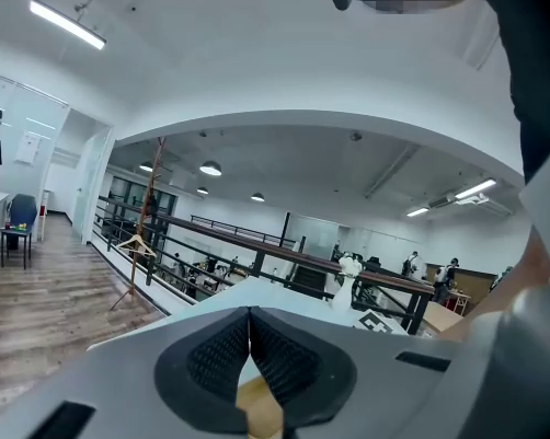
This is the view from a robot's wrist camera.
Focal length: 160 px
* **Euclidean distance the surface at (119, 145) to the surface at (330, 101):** 12 ft
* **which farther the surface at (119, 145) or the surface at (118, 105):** The surface at (119, 145)
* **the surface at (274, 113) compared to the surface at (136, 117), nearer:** The surface at (274, 113)
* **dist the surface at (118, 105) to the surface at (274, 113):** 10 ft
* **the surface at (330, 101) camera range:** 4 ft
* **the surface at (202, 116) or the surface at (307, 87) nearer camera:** The surface at (307, 87)
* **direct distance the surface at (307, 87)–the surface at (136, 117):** 9 ft
